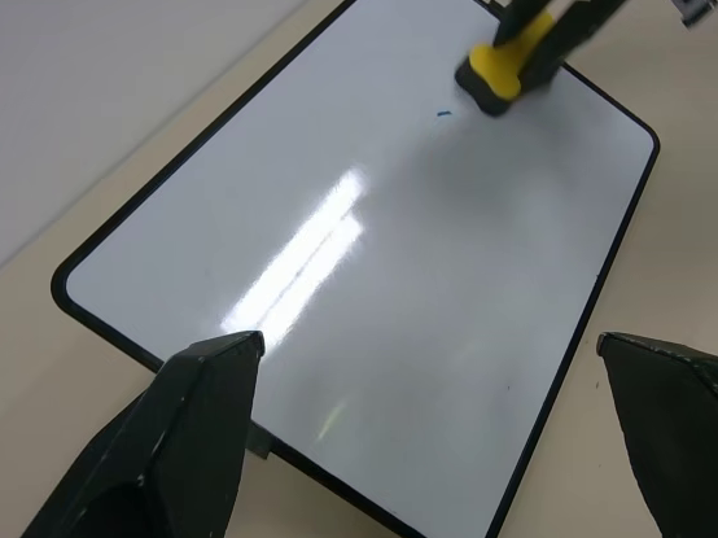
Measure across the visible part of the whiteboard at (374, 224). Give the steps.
Actual size ≈ 20.2 cm
Endpoints: (216, 120), (571, 355)
Size in pixels = √((571 − 216)² + (355 − 120)²) = 426 px
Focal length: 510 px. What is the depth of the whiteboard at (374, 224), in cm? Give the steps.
Depth = focal length × actual size ÷ size in pixels = 510 × 20.2 ÷ 426 = 24.2 cm
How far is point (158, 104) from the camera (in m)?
0.259
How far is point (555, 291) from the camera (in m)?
0.251
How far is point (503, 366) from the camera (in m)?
0.229
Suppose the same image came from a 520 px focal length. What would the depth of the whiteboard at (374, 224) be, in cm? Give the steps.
Depth = focal length × actual size ÷ size in pixels = 520 × 20.2 ÷ 426 = 24.7 cm
